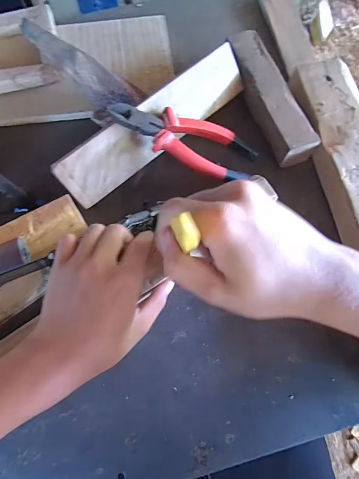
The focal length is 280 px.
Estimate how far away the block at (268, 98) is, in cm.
36.9
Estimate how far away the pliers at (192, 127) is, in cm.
32.7
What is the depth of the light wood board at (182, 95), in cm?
33.6
